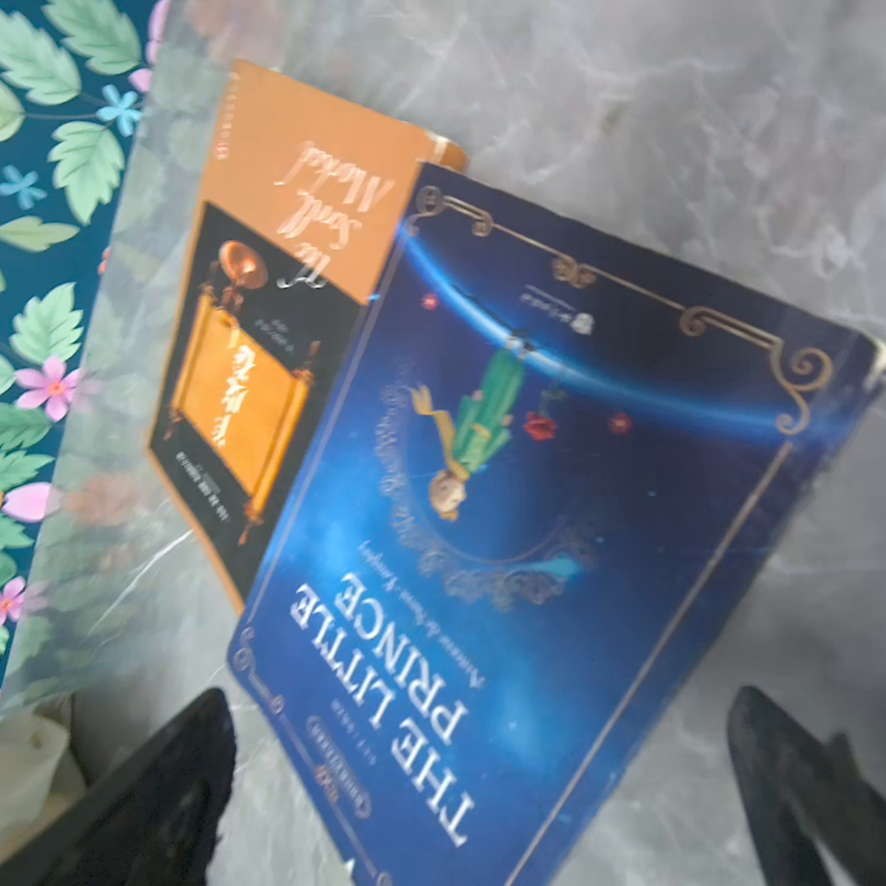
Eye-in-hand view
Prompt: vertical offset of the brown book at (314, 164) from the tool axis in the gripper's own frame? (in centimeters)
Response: up 8.9 cm

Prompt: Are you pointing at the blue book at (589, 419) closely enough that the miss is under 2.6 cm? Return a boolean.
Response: false

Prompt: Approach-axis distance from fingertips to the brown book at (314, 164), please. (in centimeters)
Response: 18.2 cm

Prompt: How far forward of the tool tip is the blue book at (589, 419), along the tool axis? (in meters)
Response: 0.061 m

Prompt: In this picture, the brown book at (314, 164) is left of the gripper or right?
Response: left

